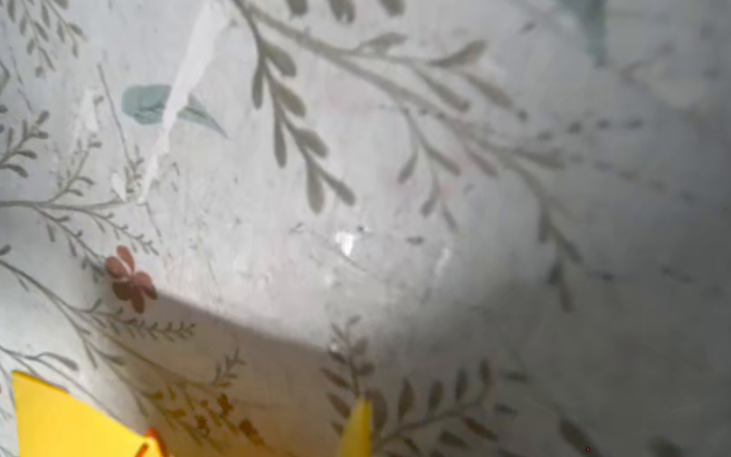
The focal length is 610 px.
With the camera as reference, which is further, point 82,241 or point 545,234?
point 82,241

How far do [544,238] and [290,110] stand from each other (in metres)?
0.039

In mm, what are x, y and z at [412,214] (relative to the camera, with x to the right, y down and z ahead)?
(6, -2, 86)

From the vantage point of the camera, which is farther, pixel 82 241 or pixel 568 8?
pixel 82 241

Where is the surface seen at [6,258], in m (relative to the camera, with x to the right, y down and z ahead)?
(-0.092, 0.007, 0.143)

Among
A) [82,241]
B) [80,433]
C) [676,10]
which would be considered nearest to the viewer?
[676,10]

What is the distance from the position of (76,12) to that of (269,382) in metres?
0.073

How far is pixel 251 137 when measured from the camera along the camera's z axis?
95mm

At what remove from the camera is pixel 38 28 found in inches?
4.37

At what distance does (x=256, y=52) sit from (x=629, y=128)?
0.051 metres

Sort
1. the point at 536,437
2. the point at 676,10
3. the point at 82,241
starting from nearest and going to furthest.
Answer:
the point at 676,10 < the point at 536,437 < the point at 82,241

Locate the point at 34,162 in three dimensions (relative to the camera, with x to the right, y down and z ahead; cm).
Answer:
(-7.4, -1.4, 12.5)

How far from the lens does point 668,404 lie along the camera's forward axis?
7.9 cm

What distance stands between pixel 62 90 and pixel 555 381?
0.328ft

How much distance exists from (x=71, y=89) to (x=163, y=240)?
0.034 m

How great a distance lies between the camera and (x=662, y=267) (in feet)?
0.244

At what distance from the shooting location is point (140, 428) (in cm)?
13.7

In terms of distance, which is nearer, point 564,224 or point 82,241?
point 564,224

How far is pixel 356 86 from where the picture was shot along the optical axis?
0.276 ft

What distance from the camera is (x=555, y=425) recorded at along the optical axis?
3.42 inches

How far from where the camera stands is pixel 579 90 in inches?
2.84

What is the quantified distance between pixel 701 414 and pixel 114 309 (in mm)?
106

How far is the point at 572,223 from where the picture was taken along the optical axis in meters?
0.077
